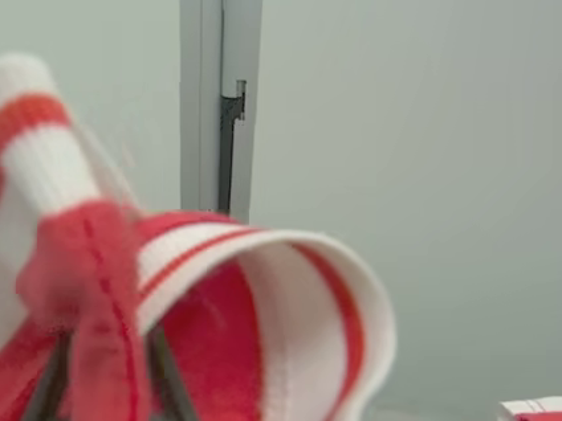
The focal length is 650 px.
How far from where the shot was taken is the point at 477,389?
655 mm

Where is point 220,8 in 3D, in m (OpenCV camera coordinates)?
(-0.053, -0.168, 0.567)

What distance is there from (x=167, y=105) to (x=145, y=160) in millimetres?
55

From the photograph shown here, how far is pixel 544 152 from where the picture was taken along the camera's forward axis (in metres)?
0.581

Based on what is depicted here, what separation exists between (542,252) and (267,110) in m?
0.260

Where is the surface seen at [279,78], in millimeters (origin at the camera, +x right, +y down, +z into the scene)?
(-5, -110, 575)

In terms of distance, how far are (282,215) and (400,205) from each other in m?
0.100

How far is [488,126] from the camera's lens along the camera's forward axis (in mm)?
578

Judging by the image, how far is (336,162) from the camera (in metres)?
0.595

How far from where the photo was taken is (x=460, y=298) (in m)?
0.627

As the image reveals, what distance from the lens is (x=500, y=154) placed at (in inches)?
23.01

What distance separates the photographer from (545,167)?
585 millimetres

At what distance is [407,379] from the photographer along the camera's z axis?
655mm

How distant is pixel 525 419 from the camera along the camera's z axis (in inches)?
12.85

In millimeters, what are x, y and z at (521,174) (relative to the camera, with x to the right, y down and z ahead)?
(187, -27, 588)
